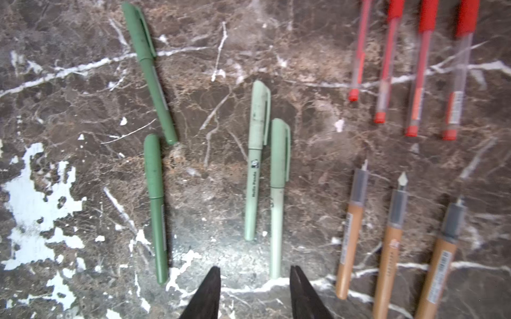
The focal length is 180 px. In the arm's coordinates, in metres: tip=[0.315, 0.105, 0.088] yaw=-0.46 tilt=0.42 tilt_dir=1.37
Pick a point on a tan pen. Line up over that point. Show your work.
Tan pen: at (355, 207)
Going straight down, the gripper lands at: (261, 210)
Error right in the picture ~ 0.083 m
Error up in the picture ~ 0.008 m
Picture right, in the arm's axes = (cos(yaw), sin(yaw)) = (cos(-0.46), sin(-0.46)) = (0.896, -0.444)
Picture up, in the arm's axes = (-sin(yaw), cos(yaw)) = (0.444, 0.896)
Move = error right * picture right + error up * picture up = 0.083 * (0.896, -0.444) + 0.008 * (0.444, 0.896) = (0.078, -0.030) m
New position = tip + move = (0.315, 0.105) + (0.078, -0.030) = (0.393, 0.075) m
Length of the move = sqrt(0.078**2 + (-0.030)**2) = 0.084 m
Already lined up (within 0.02 m)? 0.084 >= 0.02, so no
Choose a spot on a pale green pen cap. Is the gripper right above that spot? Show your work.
Pale green pen cap: at (281, 131)
Going straight down, the gripper lands at: (261, 210)
Error right in the picture ~ 0.018 m
Error up in the picture ~ 0.070 m
Picture right, in the arm's axes = (cos(yaw), sin(yaw)) = (cos(-0.46), sin(-0.46)) = (0.896, -0.444)
Picture up, in the arm's axes = (-sin(yaw), cos(yaw)) = (0.444, 0.896)
Move = error right * picture right + error up * picture up = 0.018 * (0.896, -0.444) + 0.070 * (0.444, 0.896) = (0.047, 0.055) m
New position = tip + move = (0.315, 0.105) + (0.047, 0.055) = (0.362, 0.160) m
Length of the move = sqrt(0.047**2 + 0.055**2) = 0.072 m
Lined up (within 0.02 m)? 0.072 >= 0.02, so no
